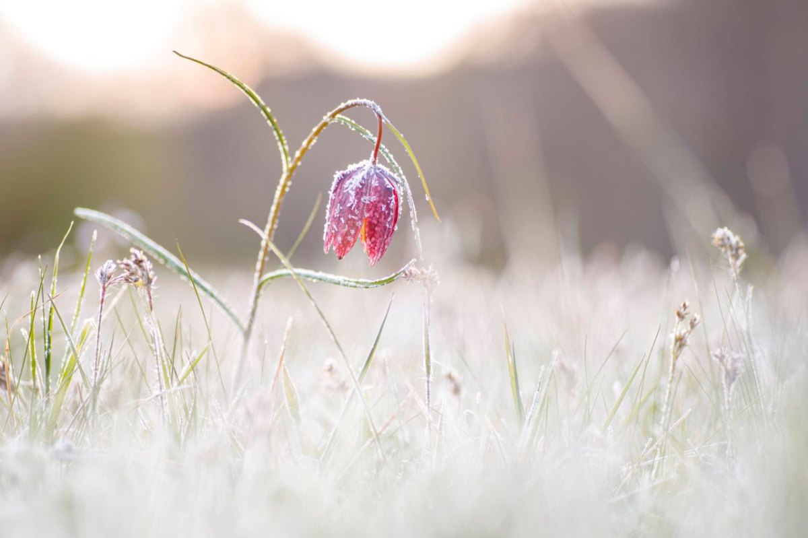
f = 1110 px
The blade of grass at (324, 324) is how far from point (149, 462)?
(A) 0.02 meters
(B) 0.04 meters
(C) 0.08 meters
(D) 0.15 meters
C
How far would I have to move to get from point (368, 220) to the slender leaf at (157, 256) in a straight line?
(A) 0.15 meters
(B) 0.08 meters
B
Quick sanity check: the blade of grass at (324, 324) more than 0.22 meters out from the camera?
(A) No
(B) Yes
B
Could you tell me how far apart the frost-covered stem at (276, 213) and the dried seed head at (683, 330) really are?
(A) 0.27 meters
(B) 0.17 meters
B
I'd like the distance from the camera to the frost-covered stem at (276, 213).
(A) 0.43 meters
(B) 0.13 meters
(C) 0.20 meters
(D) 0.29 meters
A
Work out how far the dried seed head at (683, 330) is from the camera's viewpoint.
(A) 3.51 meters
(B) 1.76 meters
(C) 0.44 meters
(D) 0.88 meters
C
